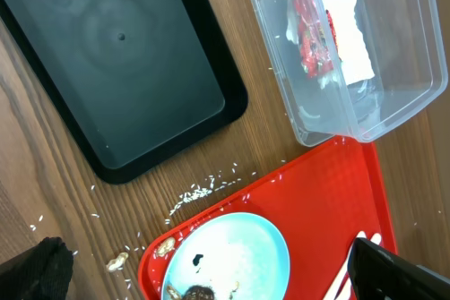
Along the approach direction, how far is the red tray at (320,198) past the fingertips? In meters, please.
0.300
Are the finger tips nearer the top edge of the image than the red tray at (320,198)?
no
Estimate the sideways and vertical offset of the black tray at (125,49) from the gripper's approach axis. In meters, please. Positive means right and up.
(-0.092, 0.031)
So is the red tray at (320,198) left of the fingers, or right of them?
right
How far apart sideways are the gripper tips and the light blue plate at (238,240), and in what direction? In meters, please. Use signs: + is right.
0.039
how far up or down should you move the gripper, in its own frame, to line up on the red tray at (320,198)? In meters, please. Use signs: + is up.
-0.192
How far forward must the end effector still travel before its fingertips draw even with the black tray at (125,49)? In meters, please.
0.261
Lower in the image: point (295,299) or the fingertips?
point (295,299)
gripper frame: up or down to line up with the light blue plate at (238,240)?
down
